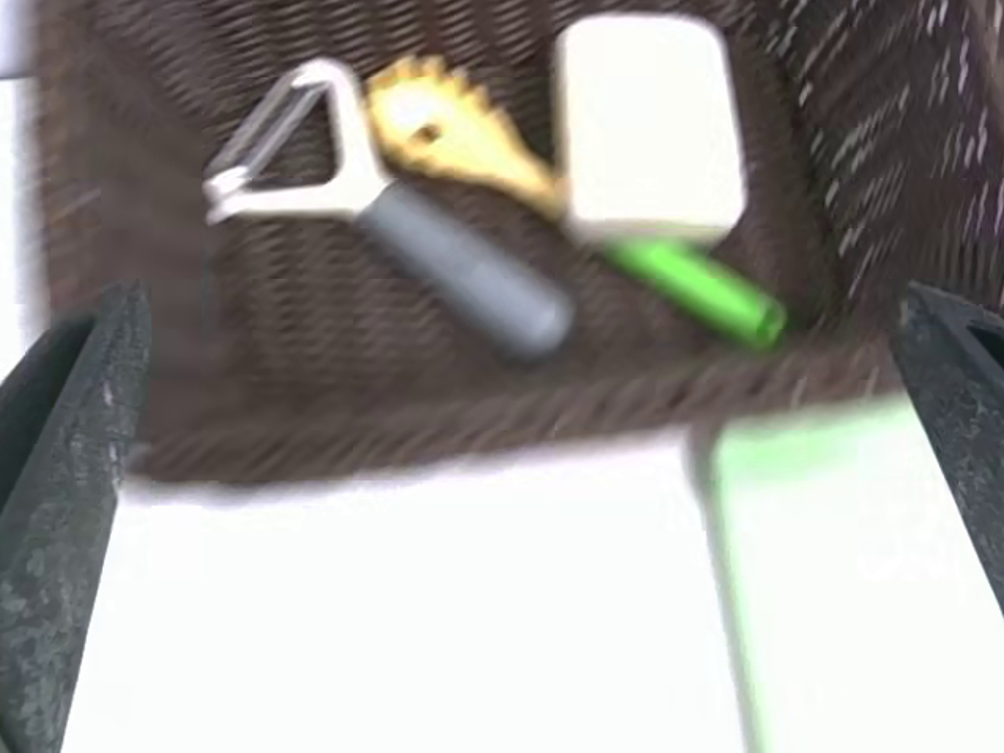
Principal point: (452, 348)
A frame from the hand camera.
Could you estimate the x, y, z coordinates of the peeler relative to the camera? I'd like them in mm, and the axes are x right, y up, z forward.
[-29, 54, 386]
